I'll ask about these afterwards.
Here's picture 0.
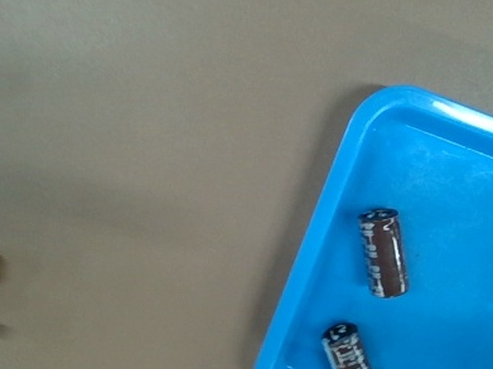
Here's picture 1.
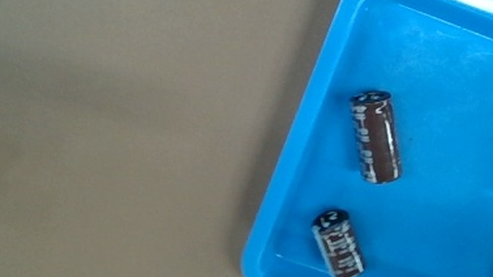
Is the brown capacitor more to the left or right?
Right.
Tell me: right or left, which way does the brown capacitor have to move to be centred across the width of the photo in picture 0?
Left.
